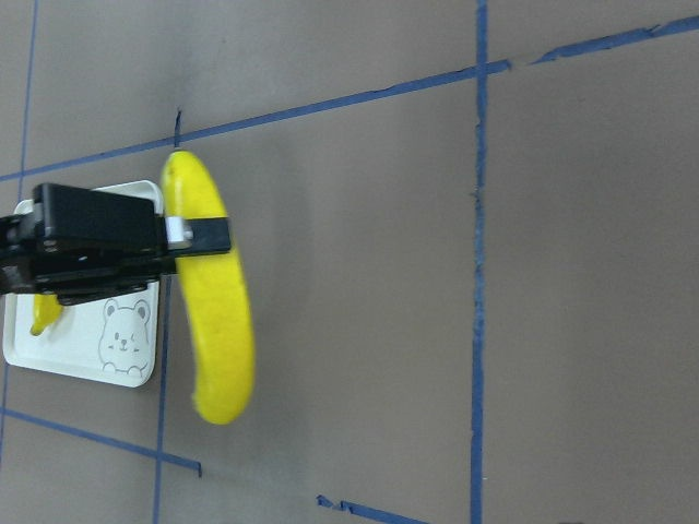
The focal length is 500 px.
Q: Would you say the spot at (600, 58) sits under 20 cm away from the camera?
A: no
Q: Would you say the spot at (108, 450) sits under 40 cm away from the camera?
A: no
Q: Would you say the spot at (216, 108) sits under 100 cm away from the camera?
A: yes
